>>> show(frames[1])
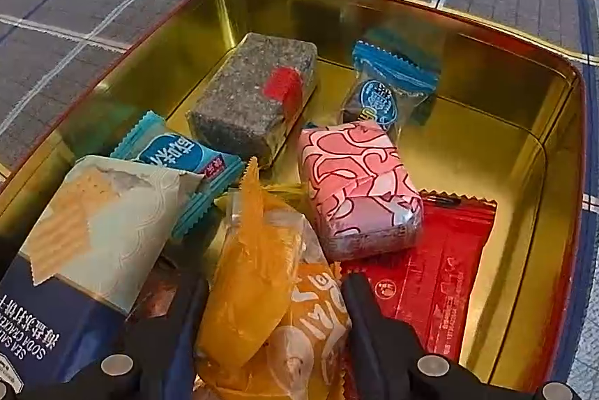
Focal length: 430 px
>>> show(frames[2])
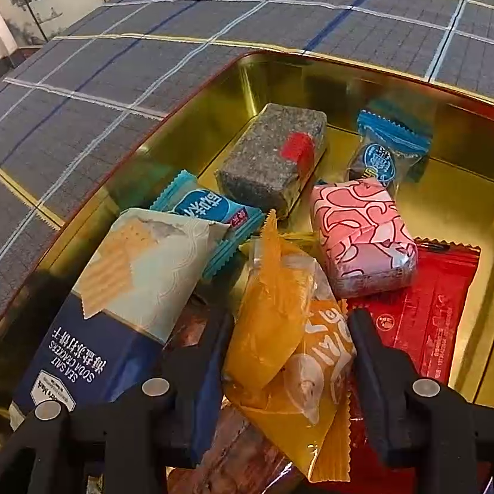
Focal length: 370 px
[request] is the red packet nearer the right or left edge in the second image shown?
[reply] Right
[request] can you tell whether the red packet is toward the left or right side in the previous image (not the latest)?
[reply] Right
